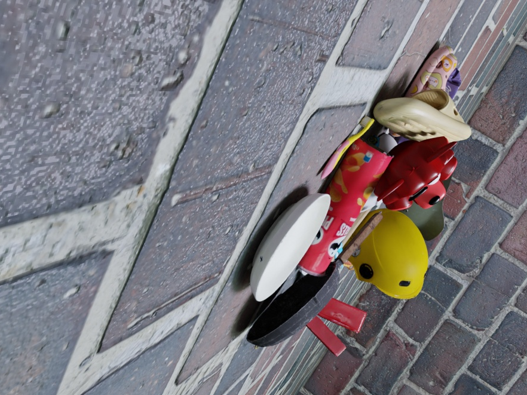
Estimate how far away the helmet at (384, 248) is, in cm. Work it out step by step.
Edge pixels: (388, 209), (388, 296)
True size parallel to the image plane: about 21.5 cm
Apparent size = 296 - 209 = 87 px
Focal length: about 550 px
Distance = focal length * true size / apparent size = 550 * 21.5 / 87 = 135.9 cm
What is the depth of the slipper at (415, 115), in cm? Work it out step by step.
Edge pixels: (373, 116), (461, 116)
True size parallel to the image plane: about 15.3 cm
Apparent size = 461 - 373 = 88 px
Distance = focal length * true size / apparent size = 550 * 15.3 / 88 = 95.6 cm
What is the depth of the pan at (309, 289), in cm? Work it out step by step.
Edge pixels: (247, 333), (377, 224)
True size parallel to the image plane: about 30.8 cm
Apparent size = sqrt((377 - 247)^2 + (333 - 224)^2) = 170 px
Distance = focal length * true size / apparent size = 550 * 30.8 / 170 = 99.6 cm
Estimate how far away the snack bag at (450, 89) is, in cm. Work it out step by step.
Edge pixels: (461, 75), (396, 141)
True size parallel to the image plane: about 19.3 cm
Apparent size = sqrt((461 - 396)^2 + (141 - 75)^2) = 93 px
Distance = focal length * true size / apparent size = 550 * 19.3 / 93 = 114.1 cm
